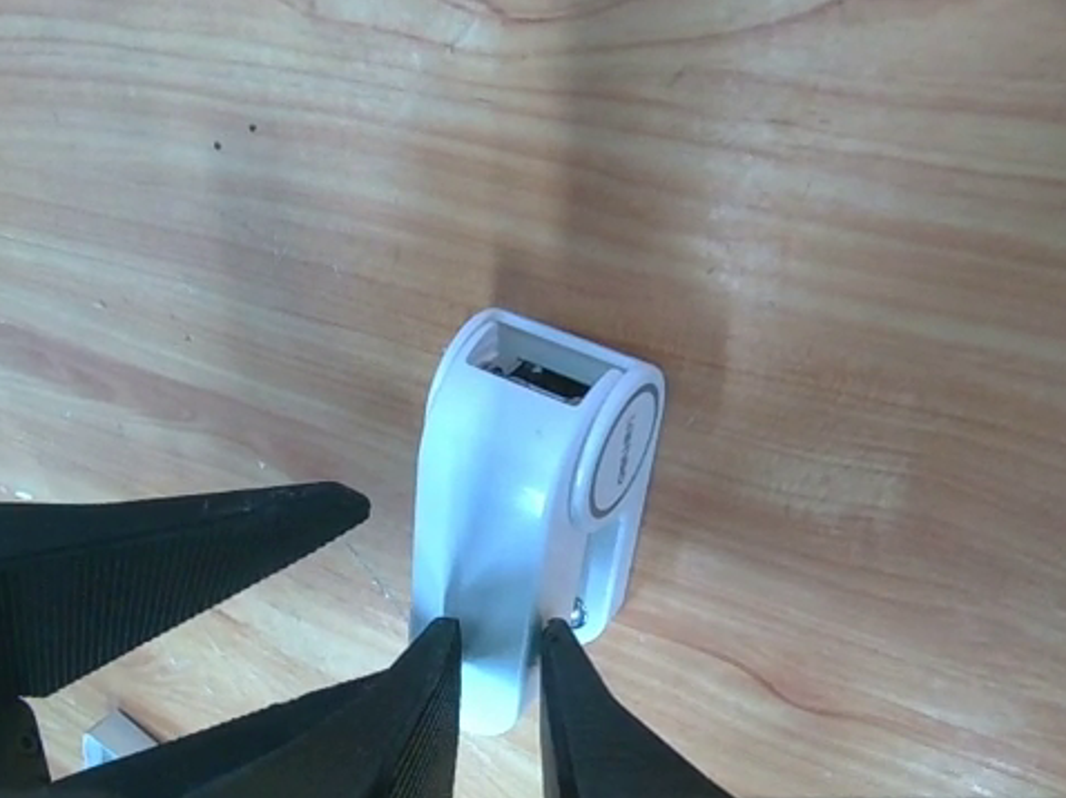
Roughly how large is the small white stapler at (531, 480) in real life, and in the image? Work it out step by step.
Real span: about 6.6 cm
Endpoints: (482, 734), (560, 332)
Apparent span = sqrt((560 - 482)^2 + (734 - 332)^2) = 409 px
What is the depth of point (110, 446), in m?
0.24
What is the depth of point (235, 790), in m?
0.08
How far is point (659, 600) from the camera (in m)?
0.17
